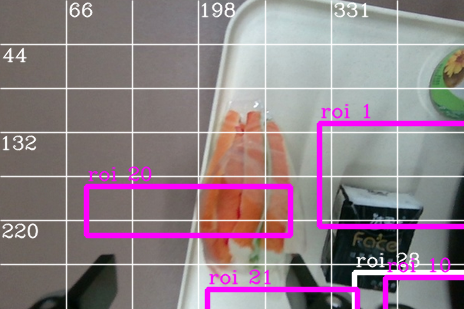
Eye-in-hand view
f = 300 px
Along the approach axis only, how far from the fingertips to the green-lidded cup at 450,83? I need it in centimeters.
~4.4 cm.
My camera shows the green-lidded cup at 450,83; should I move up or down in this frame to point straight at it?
Up.
